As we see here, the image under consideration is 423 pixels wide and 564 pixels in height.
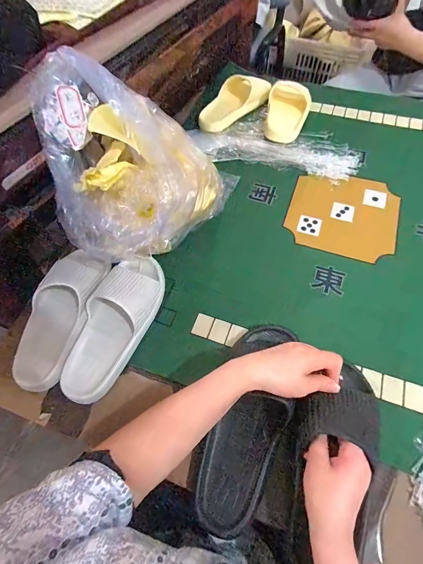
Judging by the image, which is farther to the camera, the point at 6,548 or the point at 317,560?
the point at 317,560

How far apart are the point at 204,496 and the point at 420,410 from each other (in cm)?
32.9

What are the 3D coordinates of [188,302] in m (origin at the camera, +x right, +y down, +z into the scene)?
(-0.041, 0.037, 0.548)

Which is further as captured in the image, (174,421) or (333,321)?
(333,321)

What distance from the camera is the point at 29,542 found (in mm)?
231

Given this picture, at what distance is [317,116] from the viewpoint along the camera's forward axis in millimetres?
797

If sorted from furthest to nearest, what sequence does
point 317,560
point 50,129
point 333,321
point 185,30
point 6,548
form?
point 185,30 > point 333,321 > point 50,129 > point 317,560 > point 6,548

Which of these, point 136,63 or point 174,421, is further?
point 136,63

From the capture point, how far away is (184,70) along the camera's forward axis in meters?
0.675

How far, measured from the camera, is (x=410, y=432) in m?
0.426

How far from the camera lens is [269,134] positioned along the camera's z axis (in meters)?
0.732

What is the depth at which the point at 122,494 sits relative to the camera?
32.7 cm

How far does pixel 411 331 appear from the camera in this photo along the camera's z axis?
501mm

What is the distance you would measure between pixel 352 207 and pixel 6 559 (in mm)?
710

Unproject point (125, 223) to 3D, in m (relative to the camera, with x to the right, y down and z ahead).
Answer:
(-0.130, -0.087, 0.455)

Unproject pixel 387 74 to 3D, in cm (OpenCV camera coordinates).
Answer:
(56.3, -66.3, 96.3)

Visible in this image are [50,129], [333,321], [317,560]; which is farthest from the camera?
[333,321]

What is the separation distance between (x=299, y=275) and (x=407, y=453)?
1.006 ft

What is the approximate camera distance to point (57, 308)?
1.680ft

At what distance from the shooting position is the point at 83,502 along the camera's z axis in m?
0.291

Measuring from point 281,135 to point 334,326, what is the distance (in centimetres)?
48.4

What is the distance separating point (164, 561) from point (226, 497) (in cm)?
13.1

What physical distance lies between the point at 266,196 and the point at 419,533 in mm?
595
